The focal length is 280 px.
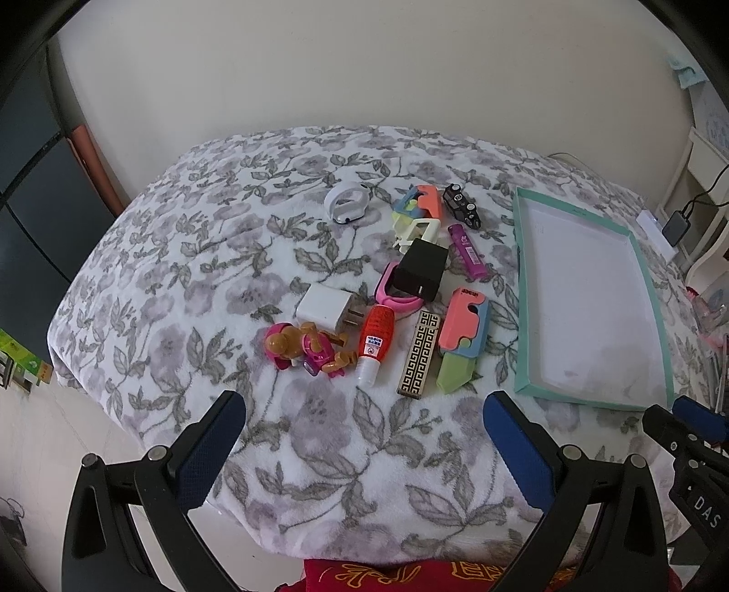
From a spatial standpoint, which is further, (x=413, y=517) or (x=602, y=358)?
(x=602, y=358)

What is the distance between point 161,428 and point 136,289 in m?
0.24

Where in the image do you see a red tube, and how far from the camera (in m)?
(376, 343), 0.242 m

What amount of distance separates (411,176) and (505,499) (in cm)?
44.1

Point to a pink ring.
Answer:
(392,295)

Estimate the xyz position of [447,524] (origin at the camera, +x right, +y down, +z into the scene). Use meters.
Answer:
(0.068, 0.170, 0.170)

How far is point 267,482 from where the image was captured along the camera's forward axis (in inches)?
7.86

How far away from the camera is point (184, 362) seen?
0.27m

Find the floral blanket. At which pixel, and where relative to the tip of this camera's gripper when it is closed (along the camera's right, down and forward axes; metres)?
(219,255), offset (-0.198, -0.114, 0.215)

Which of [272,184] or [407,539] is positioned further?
[272,184]

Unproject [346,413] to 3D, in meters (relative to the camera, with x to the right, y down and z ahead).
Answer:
(-0.014, 0.086, 0.230)

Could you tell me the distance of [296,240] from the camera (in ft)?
1.13

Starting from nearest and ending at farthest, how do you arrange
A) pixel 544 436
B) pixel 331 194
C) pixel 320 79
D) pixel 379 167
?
pixel 544 436
pixel 331 194
pixel 379 167
pixel 320 79

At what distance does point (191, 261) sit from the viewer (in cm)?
34.8

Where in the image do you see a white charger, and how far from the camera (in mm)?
(324, 308), 258 mm

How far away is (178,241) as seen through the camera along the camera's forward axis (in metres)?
0.38

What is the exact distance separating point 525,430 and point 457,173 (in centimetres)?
42.4

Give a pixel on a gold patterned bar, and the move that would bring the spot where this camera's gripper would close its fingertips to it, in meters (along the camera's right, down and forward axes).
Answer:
(419, 356), offset (0.049, 0.003, 0.107)

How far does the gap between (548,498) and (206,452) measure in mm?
106

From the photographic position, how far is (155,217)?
44.1 centimetres

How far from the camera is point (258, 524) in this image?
0.580ft

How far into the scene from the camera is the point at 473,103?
1.432 feet

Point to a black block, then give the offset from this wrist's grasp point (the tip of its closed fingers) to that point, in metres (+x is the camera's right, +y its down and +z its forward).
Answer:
[419,270], offset (0.052, -0.074, 0.118)
